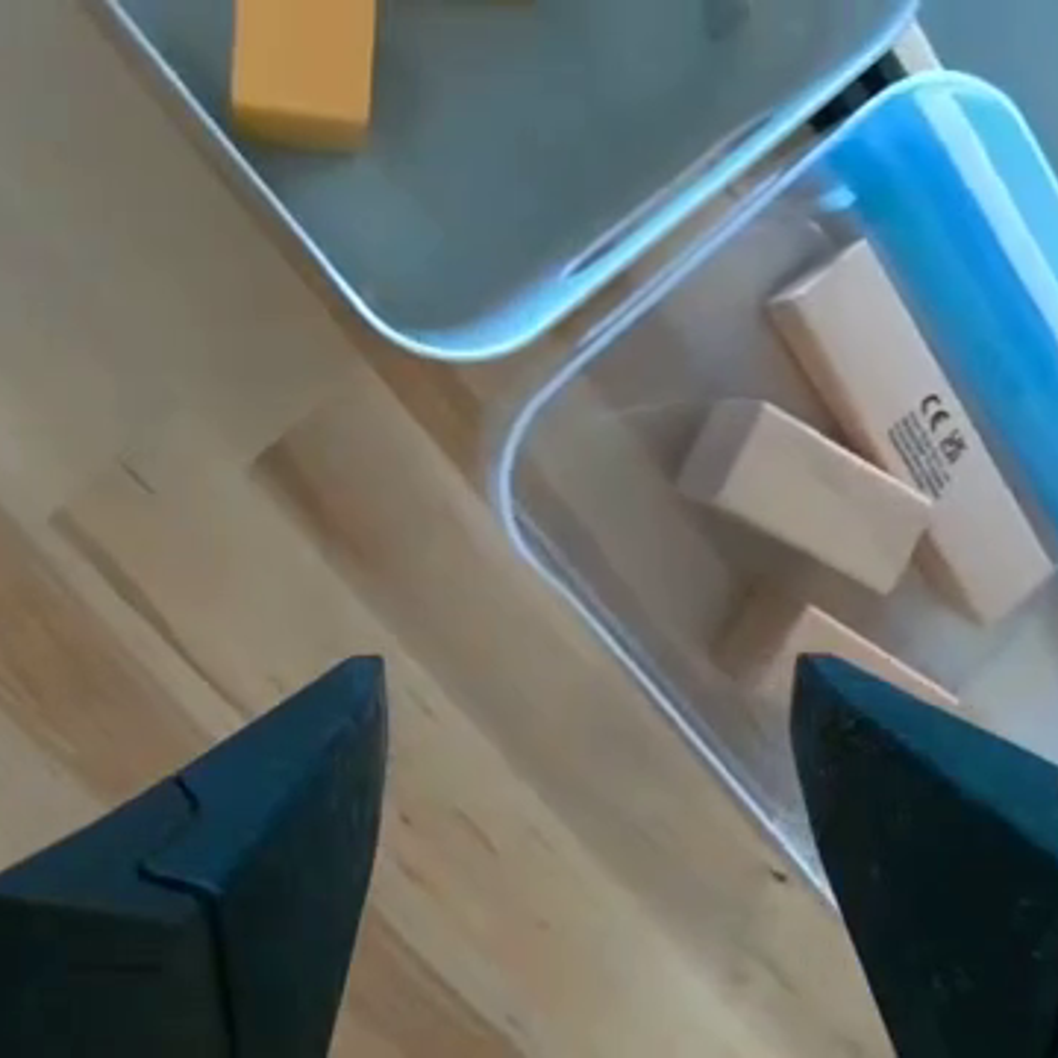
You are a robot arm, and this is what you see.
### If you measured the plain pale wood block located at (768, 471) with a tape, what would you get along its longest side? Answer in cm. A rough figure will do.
Roughly 7 centimetres

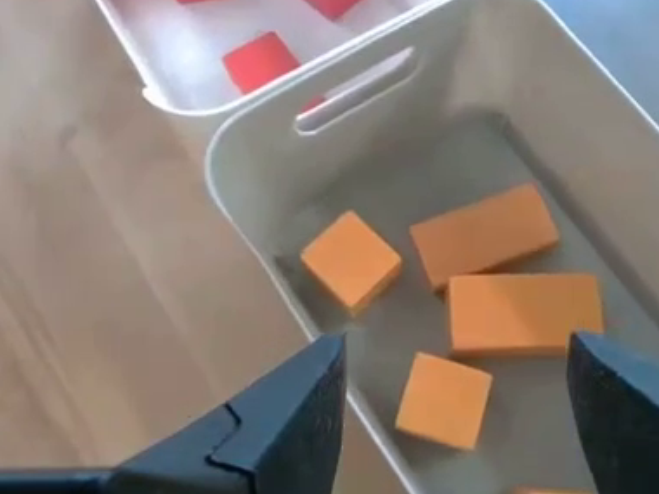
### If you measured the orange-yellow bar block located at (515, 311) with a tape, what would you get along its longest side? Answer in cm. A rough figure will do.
Roughly 6 centimetres

